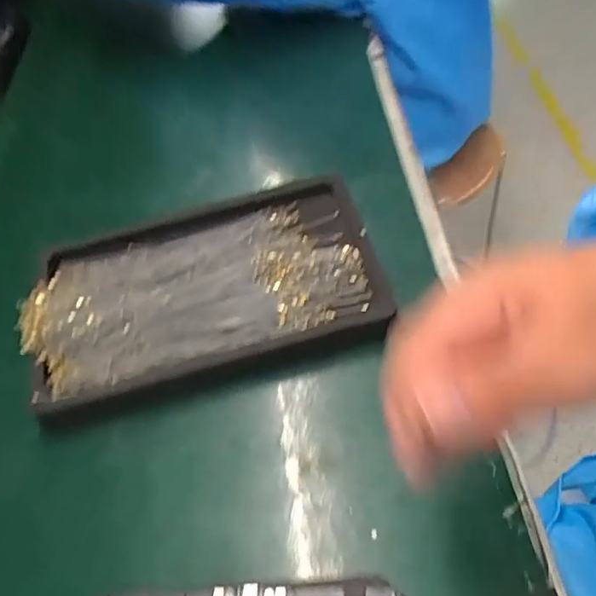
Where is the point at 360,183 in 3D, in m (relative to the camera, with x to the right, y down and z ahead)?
(0.056, -0.098, 0.474)

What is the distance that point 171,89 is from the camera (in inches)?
31.78

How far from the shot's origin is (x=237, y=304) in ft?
1.256

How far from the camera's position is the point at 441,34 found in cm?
118.0

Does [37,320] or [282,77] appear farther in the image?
[282,77]

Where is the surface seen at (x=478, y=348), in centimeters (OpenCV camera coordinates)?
(5.6, 1.5, 15.8)

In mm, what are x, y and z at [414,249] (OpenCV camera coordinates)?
(93, -37, 419)

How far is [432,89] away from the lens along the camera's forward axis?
0.775 metres

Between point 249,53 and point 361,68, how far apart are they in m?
0.143

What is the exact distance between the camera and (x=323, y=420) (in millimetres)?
332

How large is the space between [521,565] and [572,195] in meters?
1.736

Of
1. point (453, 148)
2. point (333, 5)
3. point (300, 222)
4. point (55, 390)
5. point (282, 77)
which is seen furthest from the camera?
point (453, 148)

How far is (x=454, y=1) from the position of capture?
3.577 feet

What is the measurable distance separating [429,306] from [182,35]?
2.108ft

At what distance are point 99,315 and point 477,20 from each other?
1.202m

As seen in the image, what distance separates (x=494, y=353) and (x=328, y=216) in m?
0.295

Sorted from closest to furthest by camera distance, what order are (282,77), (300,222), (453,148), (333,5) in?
(300,222), (333,5), (282,77), (453,148)

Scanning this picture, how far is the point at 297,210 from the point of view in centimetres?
44.8

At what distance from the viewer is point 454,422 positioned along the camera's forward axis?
0.148 metres

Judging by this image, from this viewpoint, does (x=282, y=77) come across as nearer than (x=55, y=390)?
No

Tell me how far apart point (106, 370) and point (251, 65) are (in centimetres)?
51.7

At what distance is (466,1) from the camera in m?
1.140

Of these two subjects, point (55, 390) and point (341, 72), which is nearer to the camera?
point (55, 390)
